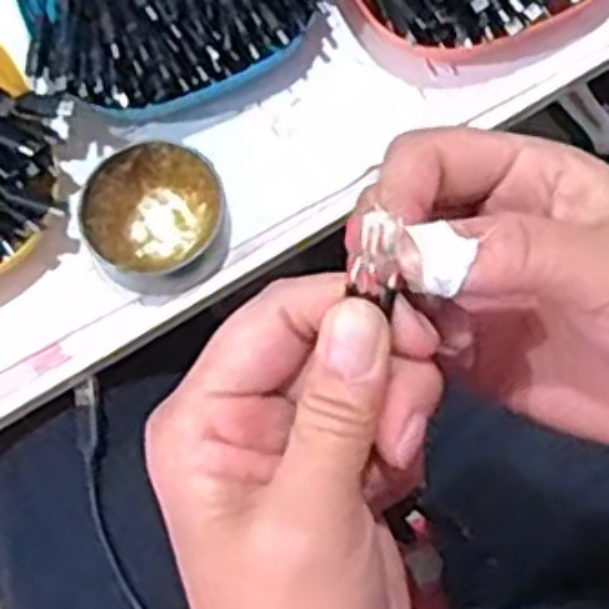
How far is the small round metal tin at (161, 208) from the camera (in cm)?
47.3
